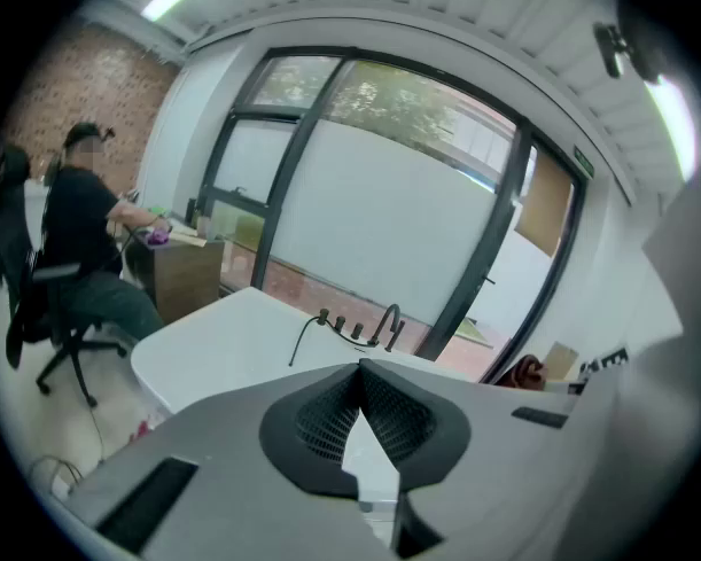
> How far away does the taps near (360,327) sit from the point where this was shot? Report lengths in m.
0.906 metres
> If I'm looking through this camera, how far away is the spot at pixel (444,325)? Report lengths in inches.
51.0 inches
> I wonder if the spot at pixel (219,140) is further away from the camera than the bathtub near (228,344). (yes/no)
Yes
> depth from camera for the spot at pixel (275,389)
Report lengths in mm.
73 millimetres
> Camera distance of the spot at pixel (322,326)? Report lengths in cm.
91.0 centimetres
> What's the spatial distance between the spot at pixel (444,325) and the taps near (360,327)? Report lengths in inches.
32.4 inches
